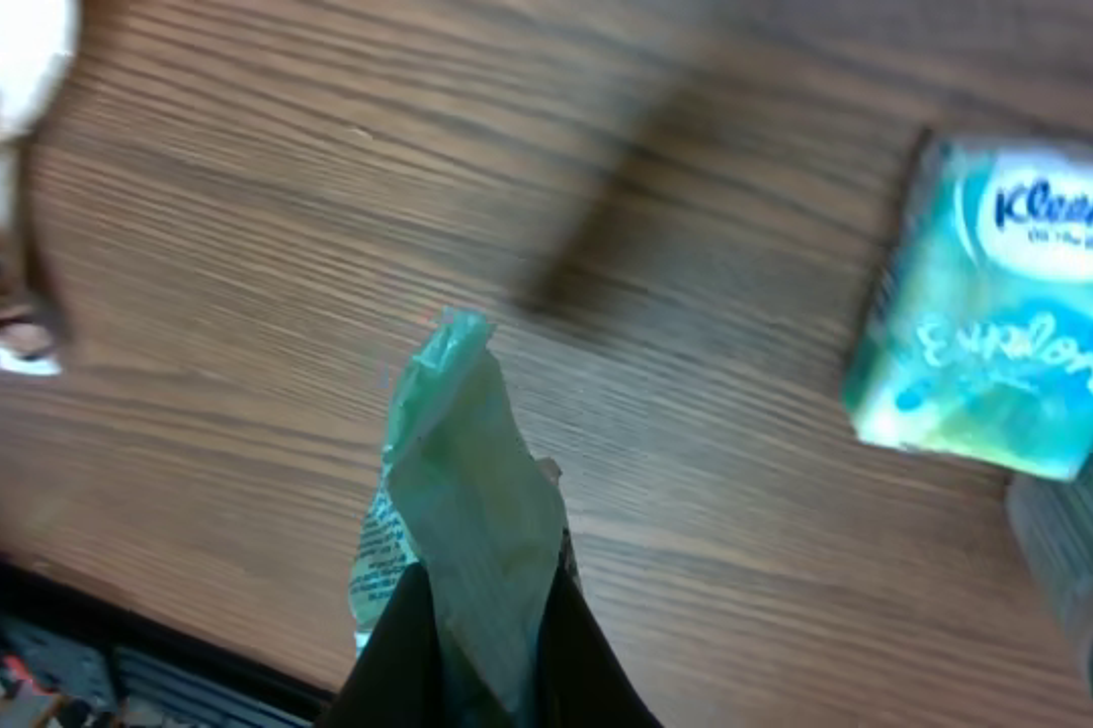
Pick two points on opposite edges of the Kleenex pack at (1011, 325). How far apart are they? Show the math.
Real size: about 7.4 cm
Endpoints: (985, 459), (1046, 147)
Size in pixels = sqrt((1046 - 985)^2 + (459 - 147)^2) = 318 px
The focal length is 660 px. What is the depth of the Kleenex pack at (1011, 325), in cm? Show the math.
Depth = focal length * real size / size in pixels = 660 * 7.4 / 318 = 15.4 cm
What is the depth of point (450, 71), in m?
0.18
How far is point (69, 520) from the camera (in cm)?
35.8
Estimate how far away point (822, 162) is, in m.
0.16
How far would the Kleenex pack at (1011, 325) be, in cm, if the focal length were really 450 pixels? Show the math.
Depth = focal length * real size / size in pixels = 450 * 7.4 / 318 = 10.5 cm
